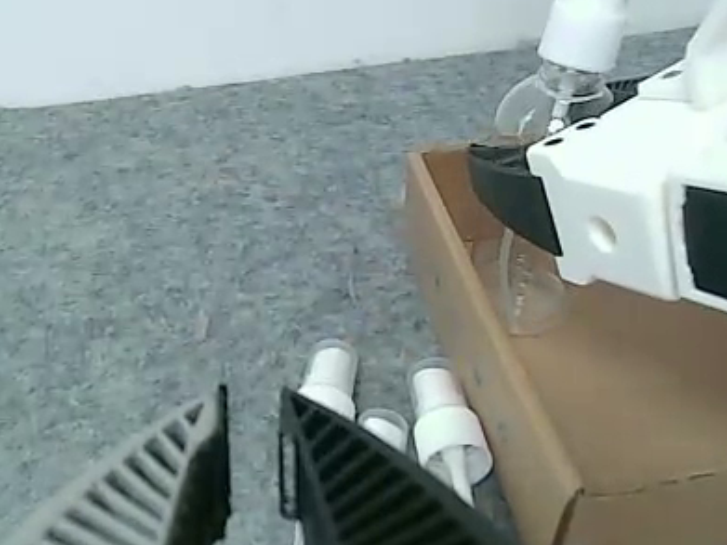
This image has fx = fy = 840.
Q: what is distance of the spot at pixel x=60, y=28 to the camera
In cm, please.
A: Looking through the camera, the spot at pixel x=60, y=28 is about 47.2 centimeters away.
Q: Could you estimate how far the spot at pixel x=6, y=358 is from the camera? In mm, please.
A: The spot at pixel x=6, y=358 sits 304 millimeters from the camera.
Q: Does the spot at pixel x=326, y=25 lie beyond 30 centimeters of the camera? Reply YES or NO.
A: YES.
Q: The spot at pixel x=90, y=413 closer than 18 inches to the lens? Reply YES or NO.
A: YES.
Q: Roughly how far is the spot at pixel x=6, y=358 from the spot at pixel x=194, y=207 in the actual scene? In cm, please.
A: In the real scene, the spot at pixel x=6, y=358 and the spot at pixel x=194, y=207 are separated by 10.1 centimeters, point to point.
